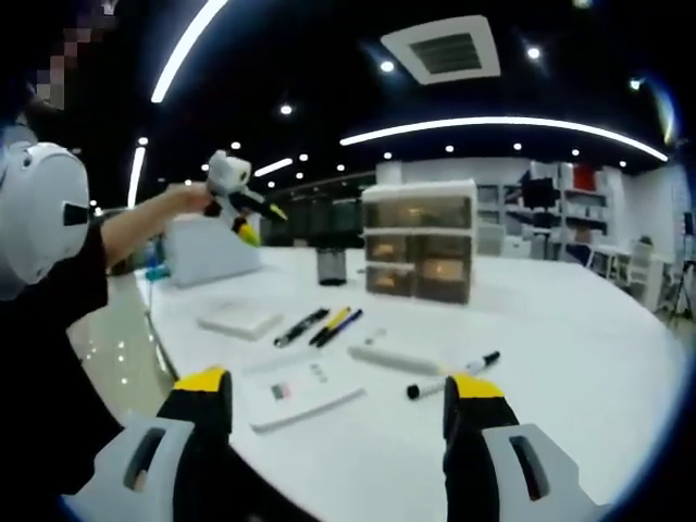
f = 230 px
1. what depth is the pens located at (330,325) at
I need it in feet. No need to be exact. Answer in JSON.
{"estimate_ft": 1}
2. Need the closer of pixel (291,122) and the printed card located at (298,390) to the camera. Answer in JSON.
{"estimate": "printed card located at (298,390)"}
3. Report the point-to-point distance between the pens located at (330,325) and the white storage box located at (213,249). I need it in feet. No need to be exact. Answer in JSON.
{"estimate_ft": 2}
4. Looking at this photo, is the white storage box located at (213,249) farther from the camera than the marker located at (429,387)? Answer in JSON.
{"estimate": true}
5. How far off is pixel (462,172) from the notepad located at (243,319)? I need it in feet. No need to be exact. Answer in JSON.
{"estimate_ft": 18}
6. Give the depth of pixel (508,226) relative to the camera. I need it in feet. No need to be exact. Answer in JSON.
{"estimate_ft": 13}
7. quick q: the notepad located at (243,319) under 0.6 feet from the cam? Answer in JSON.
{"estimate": false}
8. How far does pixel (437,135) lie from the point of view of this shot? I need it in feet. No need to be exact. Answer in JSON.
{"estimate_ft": 13}
